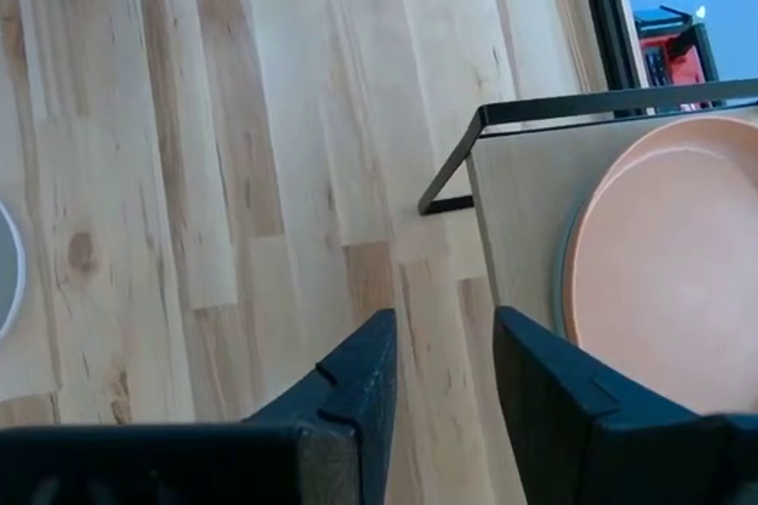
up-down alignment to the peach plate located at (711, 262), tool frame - 45 millimeters down
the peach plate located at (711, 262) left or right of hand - right
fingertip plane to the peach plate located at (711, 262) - 150 millimeters
